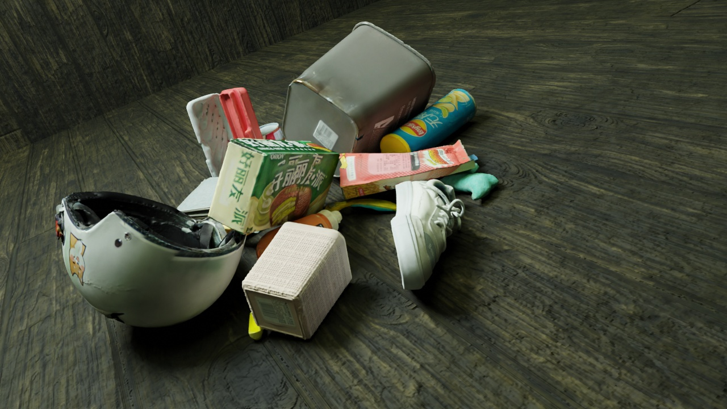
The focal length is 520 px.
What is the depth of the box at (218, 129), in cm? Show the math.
Opposite edges: (190, 101), (217, 176)
Real span parallel to the image plane ≈ 15.9 cm
Span in the image = √((217 − 190)² + (176 − 101)²) = 80 px
Depth = focal length × real span / span in the image = 520 × 15.9 / 80 = 103.3 cm
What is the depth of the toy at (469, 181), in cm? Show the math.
Opposite edges: (439, 179), (498, 182)
Real span parallel to the image plane ≈ 9.0 cm
Span in the image = √((498 − 439)² + (182 − 179)²) = 59 px
Depth = focal length × real span / span in the image = 520 × 9.0 / 59 = 79.3 cm
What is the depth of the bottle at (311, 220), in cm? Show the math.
Opposite edges: (256, 246), (342, 216)
Real span parallel to the image plane ≈ 13.5 cm
Span in the image = √((342 − 256)² + (246 − 216)²) = 91 px
Depth = focal length × real span / span in the image = 520 × 13.5 / 91 = 77.1 cm
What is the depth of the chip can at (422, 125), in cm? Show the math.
Opposite edges: (381, 152), (468, 92)
Real span parallel to the image plane ≈ 19.8 cm
Span in the image = √((468 − 381)² + (152 − 92)²) = 106 px
Depth = focal length × real span / span in the image = 520 × 19.8 / 106 = 97.1 cm
